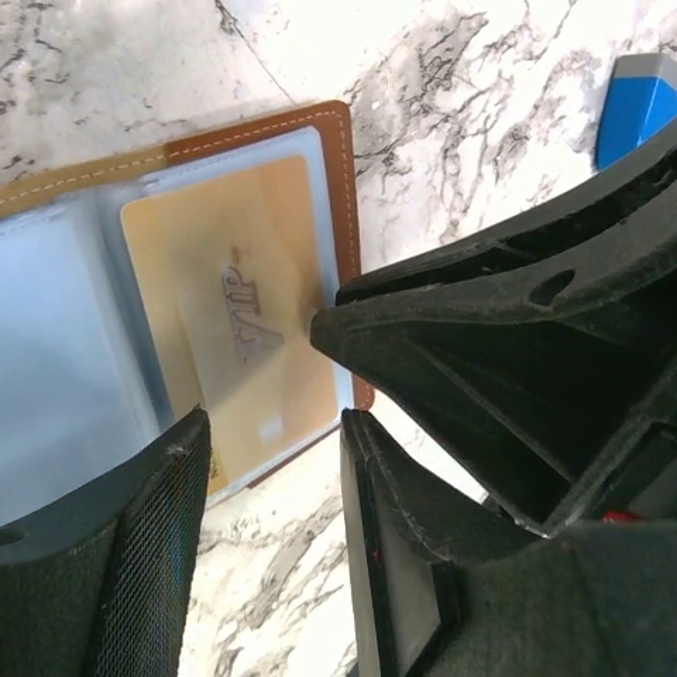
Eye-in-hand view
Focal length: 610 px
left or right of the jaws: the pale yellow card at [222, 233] left
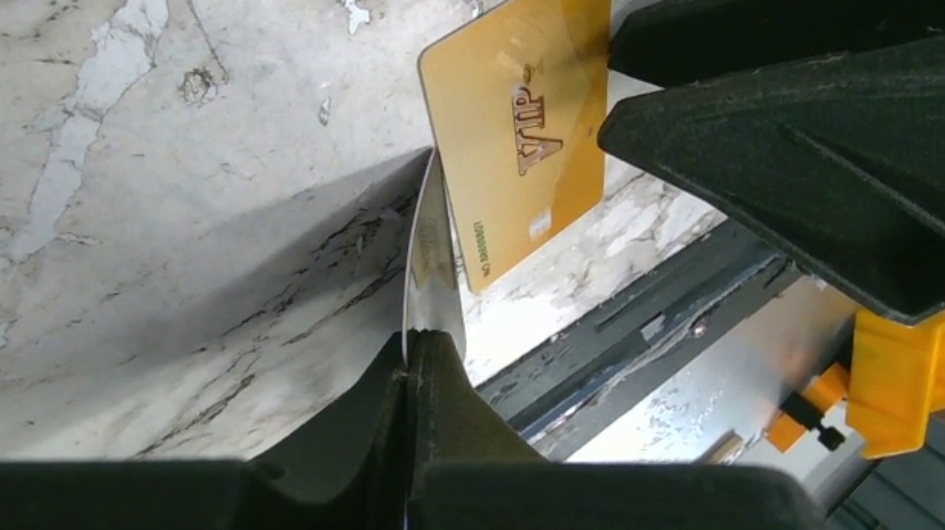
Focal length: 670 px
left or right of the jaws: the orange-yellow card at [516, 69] right
